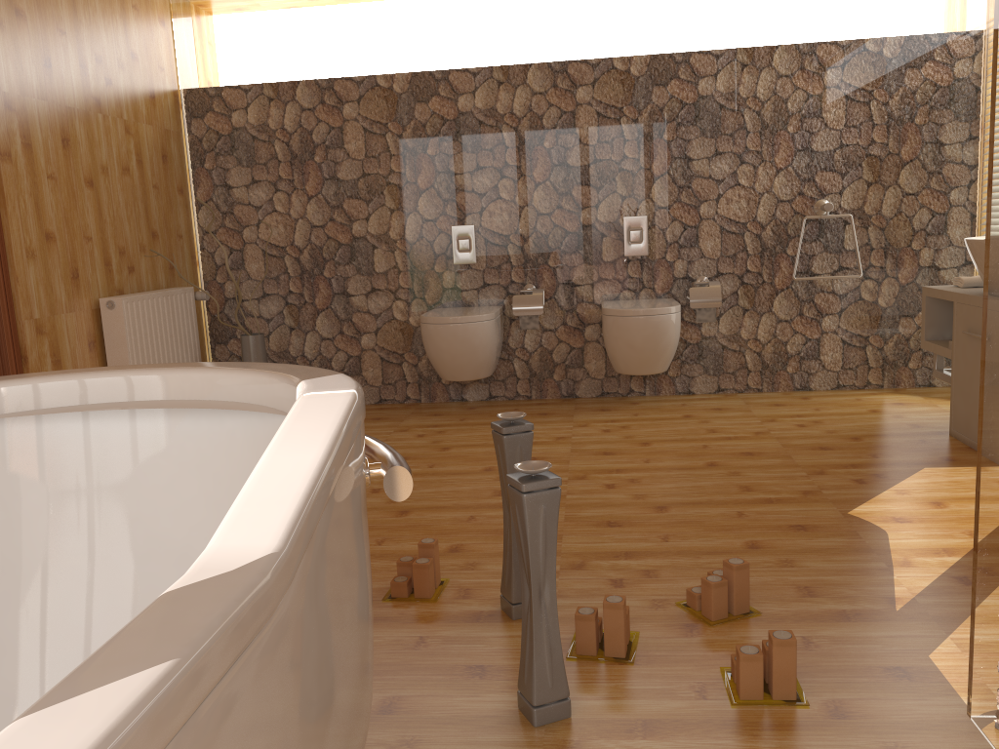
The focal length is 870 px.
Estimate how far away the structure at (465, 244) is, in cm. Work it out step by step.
Opposite edges: (462, 225), (465, 264)
Physical size: about 20.2 cm
Apparent size = sqrt((465 - 462)^2 + (264 - 225)^2) = 39 px
Depth = focal length * physical size / apparent size = 870 * 20.2 / 39 = 450.6 cm
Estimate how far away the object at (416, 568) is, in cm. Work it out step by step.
Opposite edges: (391, 580), (447, 580)
Physical size: about 14.2 cm
Apparent size = 447 - 391 = 56 px
Depth = focal length * physical size / apparent size = 870 * 14.2 / 56 = 220.6 cm
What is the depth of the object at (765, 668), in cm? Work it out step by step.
Opposite edges: (722, 668), (796, 668)
Physical size: about 14.2 cm
Apparent size = 796 - 722 = 74 px
Depth = focal length * physical size / apparent size = 870 * 14.2 / 74 = 166.9 cm
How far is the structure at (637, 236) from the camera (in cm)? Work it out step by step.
Opposite edges: (635, 216), (636, 255)
Physical size: about 20.1 cm
Apparent size = sqrt((636 - 635)^2 + (255 - 216)^2) = 39 px
Depth = focal length * physical size / apparent size = 870 * 20.1 / 39 = 448.4 cm
